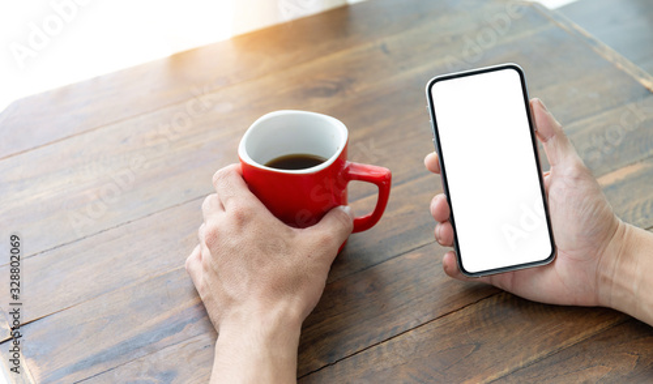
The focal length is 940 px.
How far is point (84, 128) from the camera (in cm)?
88.0
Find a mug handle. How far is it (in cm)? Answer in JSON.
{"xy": [375, 179], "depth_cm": 71.3}
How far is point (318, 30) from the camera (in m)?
0.983
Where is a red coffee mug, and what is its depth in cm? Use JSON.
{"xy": [306, 182], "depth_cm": 68.3}
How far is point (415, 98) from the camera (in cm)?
89.8
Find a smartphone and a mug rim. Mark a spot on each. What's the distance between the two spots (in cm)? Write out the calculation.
Smartphone: pixel (491, 169), depth ≈ 71.0 cm
Mug rim: pixel (290, 112), depth ≈ 73.0 cm
Offset across the image ≈ 15.9 cm
Depth offset = 73.0 - 71.0 = 2.0 cm
Total distance = sqrt(offset across the image^2 + depth offset^2) = sqrt(15.9^2 + 2.0^2) = 16.0 cm
